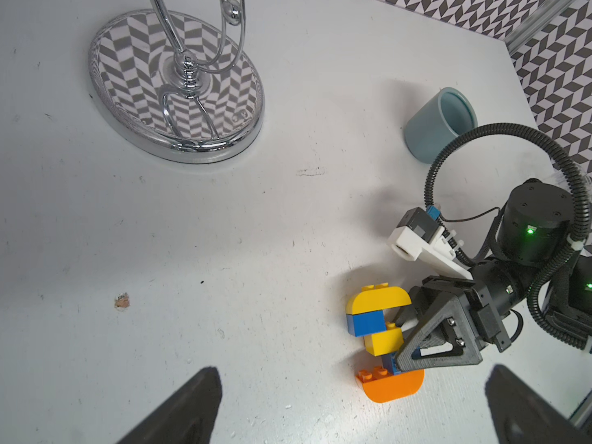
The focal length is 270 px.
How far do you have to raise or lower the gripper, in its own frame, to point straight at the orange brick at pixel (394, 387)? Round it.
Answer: It's 17 cm down.
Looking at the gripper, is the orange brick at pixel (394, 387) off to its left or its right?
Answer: The orange brick at pixel (394, 387)? right.
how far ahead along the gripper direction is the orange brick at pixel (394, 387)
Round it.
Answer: Roughly 10 cm ahead of the tips.
